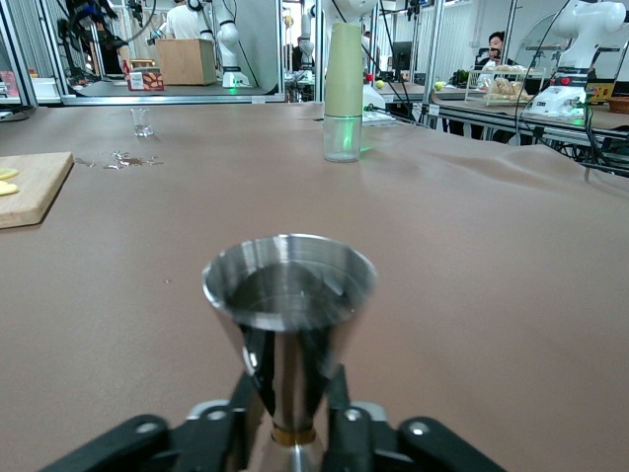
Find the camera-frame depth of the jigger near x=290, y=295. 0.135 m
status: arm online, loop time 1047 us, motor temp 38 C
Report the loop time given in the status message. 1047 us
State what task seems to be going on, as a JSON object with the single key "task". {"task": "holding a metal jigger over a table, likely to pour liquid into a glass"}
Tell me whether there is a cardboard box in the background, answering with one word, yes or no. Yes
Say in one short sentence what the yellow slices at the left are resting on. The yellow slices are on a wooden board.
